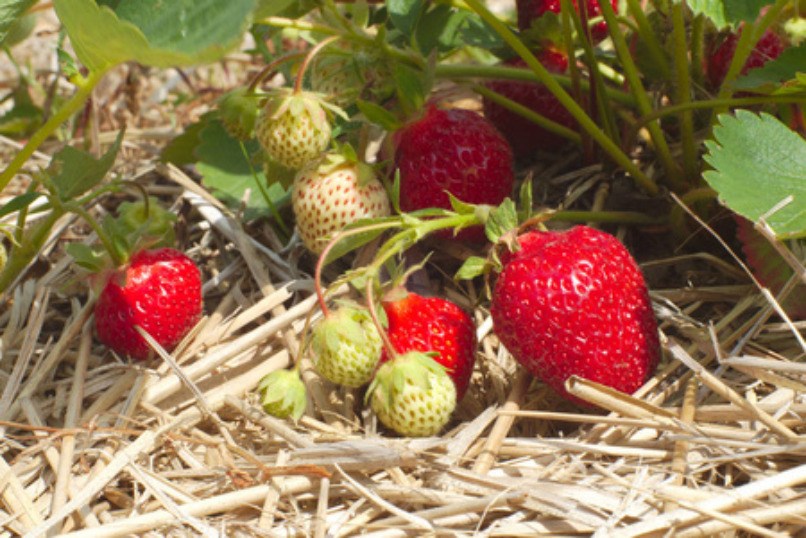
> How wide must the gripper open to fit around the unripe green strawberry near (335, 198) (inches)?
0.8
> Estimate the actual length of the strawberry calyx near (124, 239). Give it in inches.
1.0
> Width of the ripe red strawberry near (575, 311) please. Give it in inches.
1.3
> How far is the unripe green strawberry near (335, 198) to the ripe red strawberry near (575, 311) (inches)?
2.5
